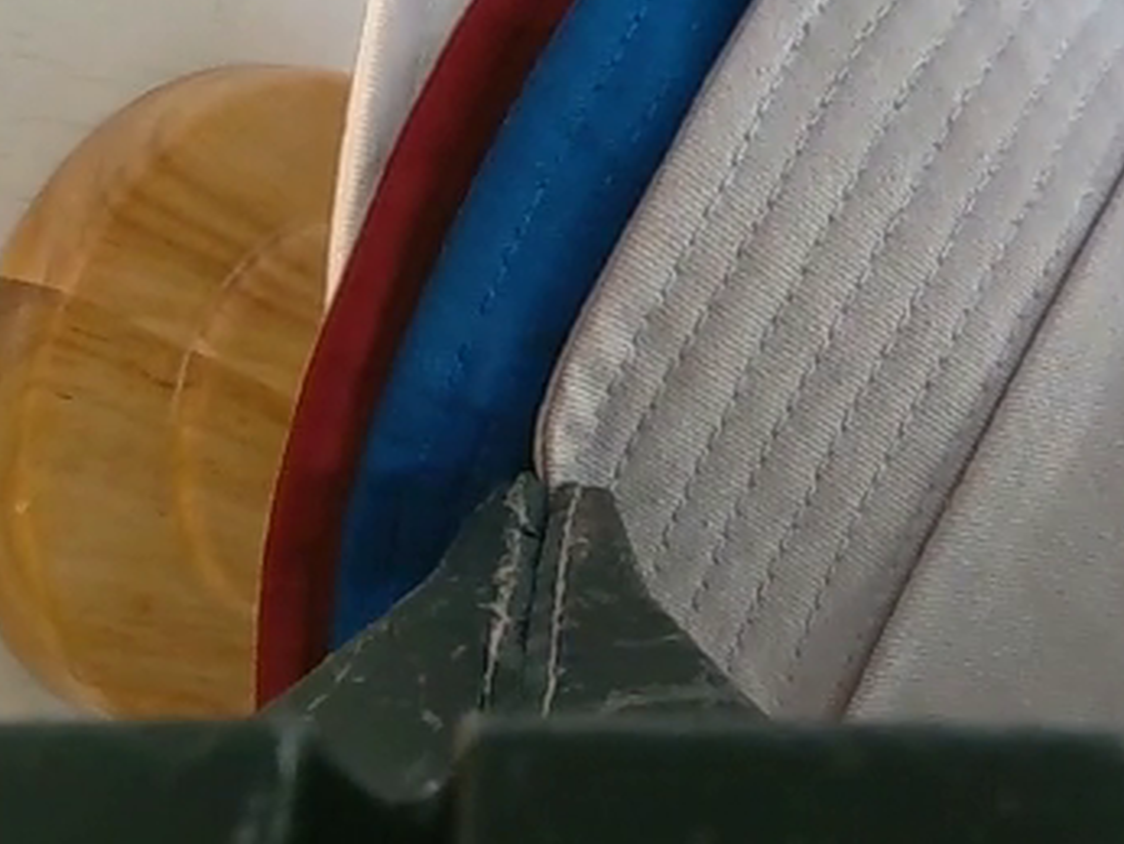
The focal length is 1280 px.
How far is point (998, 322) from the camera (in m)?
0.157
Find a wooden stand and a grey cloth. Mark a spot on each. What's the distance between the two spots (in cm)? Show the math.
Wooden stand: pixel (154, 300), depth ≈ 24.6 cm
Grey cloth: pixel (1005, 391), depth ≈ 15.6 cm
Difference across the image ≈ 13.7 cm
Depth difference = 24.6 - 15.6 = 9.0 cm
Total distance = √(difference across the image² + depth difference²) = √(13.7² + 9.0²) = 16.4 cm
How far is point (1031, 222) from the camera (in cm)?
16.1
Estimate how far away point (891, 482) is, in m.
0.151
